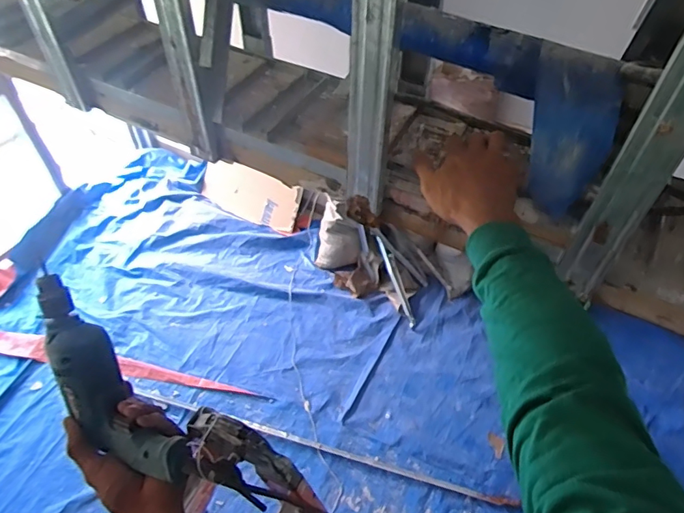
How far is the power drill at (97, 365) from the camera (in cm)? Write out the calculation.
Opposite edges: (36, 280), (185, 480)
Actual size ≈ 27.4 cm
Apparent size = √((185 − 36)² + (480 − 280)²) = 249 px
Focal length ≈ 490 px
Distance = focal length × actual size / apparent size = 490 × 27.4 / 249 = 53.9 cm
